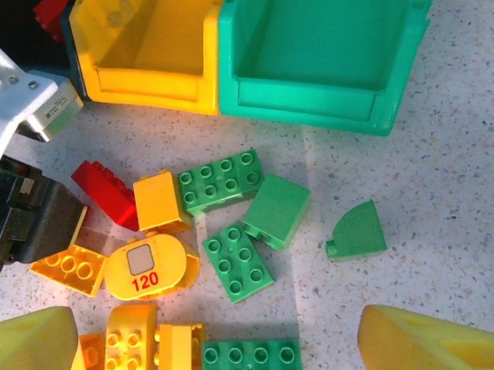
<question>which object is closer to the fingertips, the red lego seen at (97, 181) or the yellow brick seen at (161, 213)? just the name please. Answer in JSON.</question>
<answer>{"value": "yellow brick"}</answer>
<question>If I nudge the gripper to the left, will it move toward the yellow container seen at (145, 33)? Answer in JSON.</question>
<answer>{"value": true}</answer>
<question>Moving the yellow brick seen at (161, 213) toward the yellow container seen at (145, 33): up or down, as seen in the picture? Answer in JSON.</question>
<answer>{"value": "up"}</answer>
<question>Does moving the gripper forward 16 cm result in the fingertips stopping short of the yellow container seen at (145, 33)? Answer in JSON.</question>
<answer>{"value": true}</answer>
